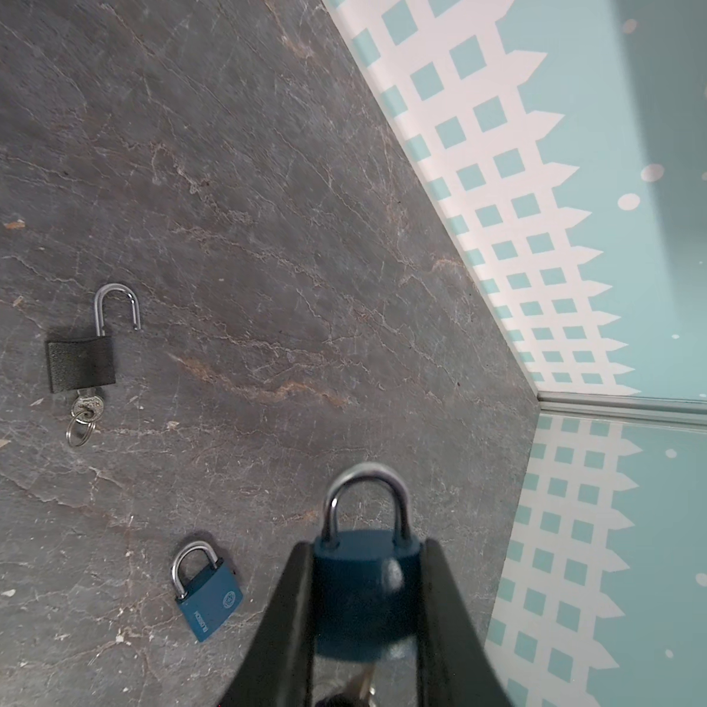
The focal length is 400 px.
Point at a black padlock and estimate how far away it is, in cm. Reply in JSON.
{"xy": [79, 359], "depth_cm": 22.8}
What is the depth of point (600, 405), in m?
0.726
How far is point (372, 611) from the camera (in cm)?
7.7
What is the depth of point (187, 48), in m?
0.288
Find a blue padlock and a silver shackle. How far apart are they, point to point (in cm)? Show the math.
Blue padlock: at (209, 597), depth ≈ 27.9 cm
Silver shackle: at (350, 479), depth ≈ 9.0 cm
Difference across the image ≈ 17.5 cm
Depth difference = 27.9 − 9.0 = 18.9 cm
Total distance = √(difference across the image² + depth difference²) = √(17.5² + 18.9²) = 25.8 cm
